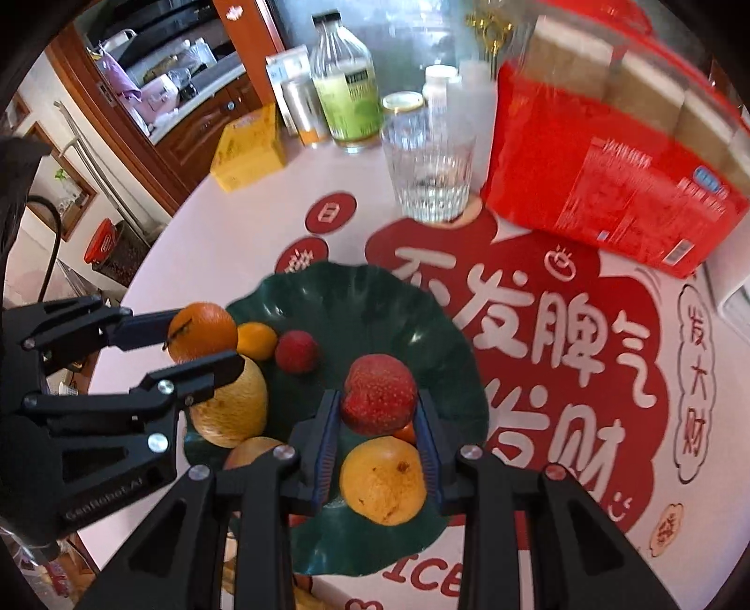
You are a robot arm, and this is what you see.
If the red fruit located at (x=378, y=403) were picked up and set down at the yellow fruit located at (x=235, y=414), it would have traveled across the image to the left.
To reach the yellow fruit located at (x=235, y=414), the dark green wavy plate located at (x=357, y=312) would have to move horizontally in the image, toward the left.
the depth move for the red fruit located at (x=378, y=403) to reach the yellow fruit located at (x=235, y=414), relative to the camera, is farther
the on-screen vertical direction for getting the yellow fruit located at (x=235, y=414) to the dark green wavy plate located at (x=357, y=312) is up
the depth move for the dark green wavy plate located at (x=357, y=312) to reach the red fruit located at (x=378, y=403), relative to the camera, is closer
